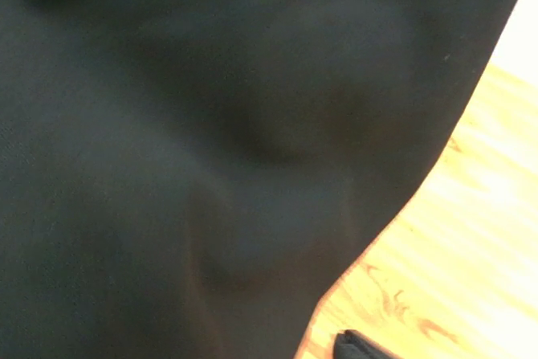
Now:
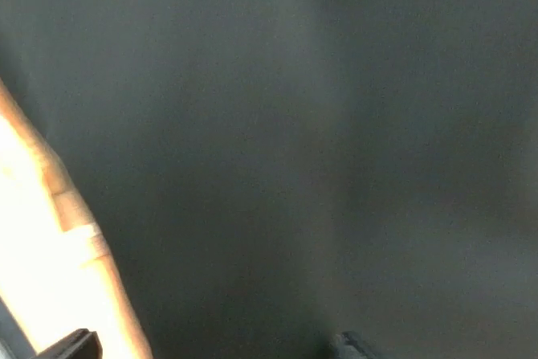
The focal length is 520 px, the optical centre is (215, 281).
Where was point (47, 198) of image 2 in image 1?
out of view
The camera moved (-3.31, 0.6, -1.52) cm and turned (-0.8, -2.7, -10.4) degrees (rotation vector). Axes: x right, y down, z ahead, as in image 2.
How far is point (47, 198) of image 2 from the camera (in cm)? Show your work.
In image 1: out of view, so can't triangulate
Estimated depth ≈ 58.3 cm
